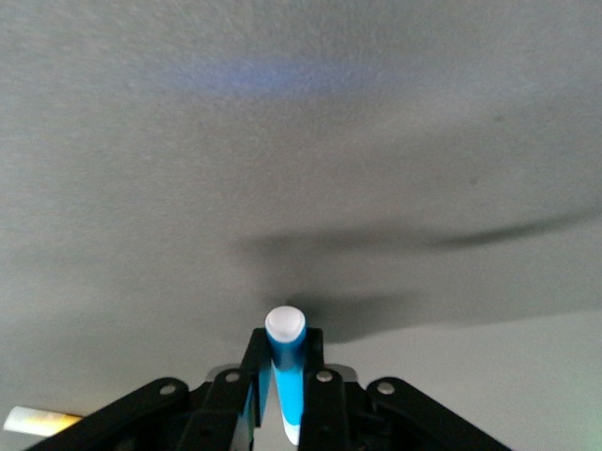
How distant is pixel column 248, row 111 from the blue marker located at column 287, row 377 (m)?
0.109

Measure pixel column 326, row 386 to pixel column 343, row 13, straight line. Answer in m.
0.102

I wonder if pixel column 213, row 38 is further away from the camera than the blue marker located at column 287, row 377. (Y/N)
N

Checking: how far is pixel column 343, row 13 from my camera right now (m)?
0.076

